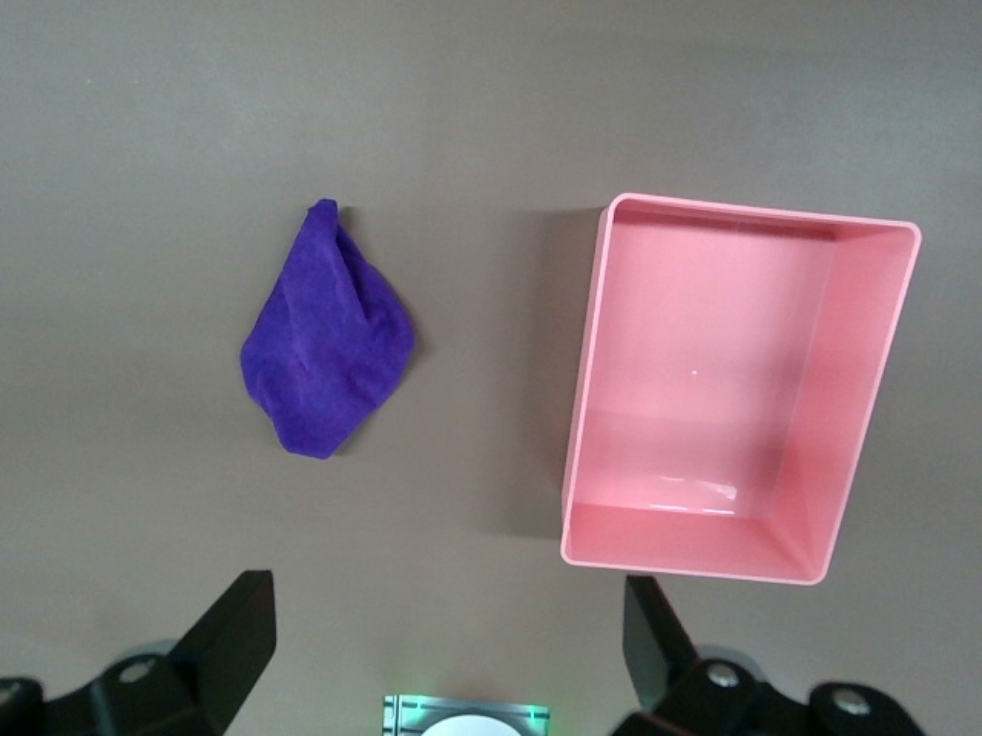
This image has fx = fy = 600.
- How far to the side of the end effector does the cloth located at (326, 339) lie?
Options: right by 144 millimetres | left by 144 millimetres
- left by 144 millimetres
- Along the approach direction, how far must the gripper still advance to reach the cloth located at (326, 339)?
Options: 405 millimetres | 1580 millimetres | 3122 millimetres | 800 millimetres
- 405 millimetres
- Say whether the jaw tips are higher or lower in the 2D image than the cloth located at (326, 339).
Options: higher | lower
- lower
